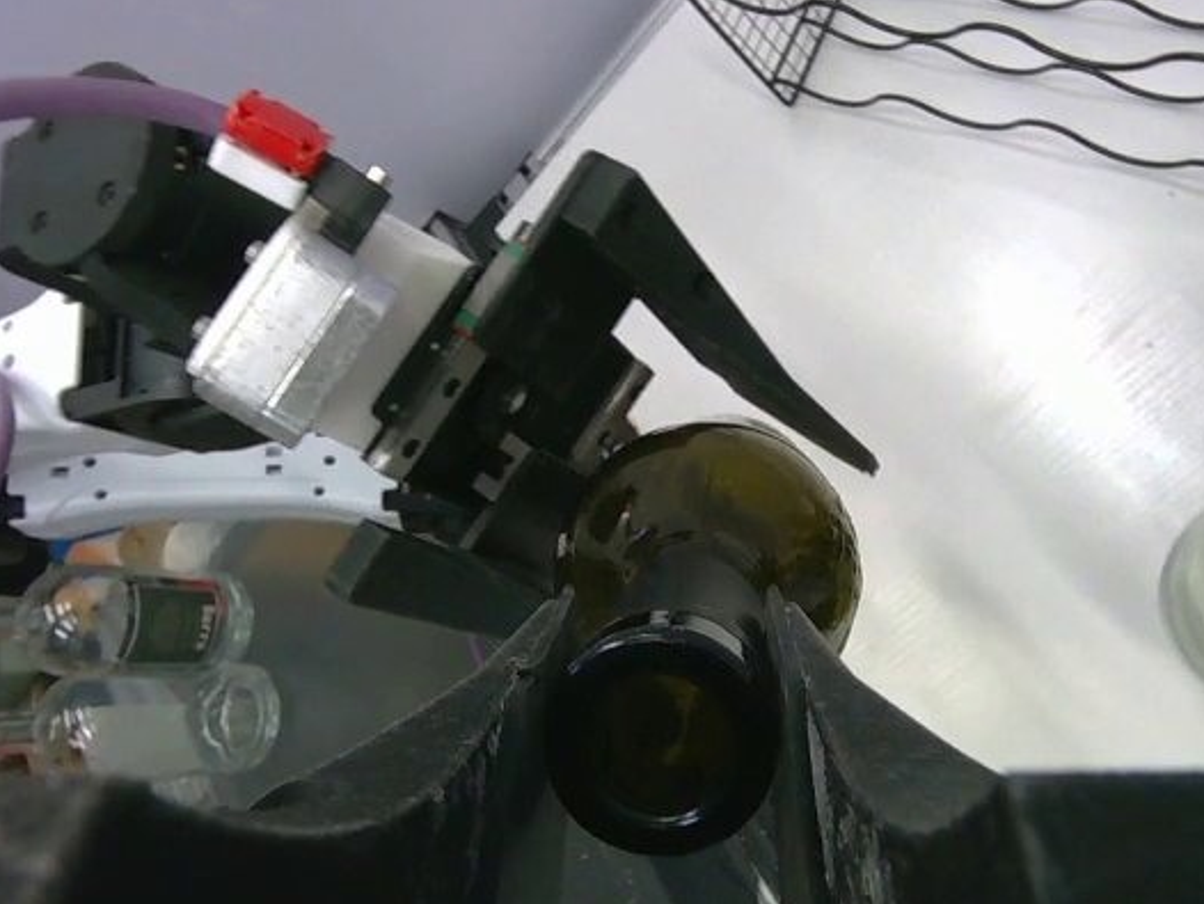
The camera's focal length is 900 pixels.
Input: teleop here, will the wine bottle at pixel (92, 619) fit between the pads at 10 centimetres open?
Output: yes
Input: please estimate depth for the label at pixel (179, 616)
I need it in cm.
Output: 74.9 centimetres
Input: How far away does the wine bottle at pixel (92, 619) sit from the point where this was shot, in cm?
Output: 72.0 centimetres
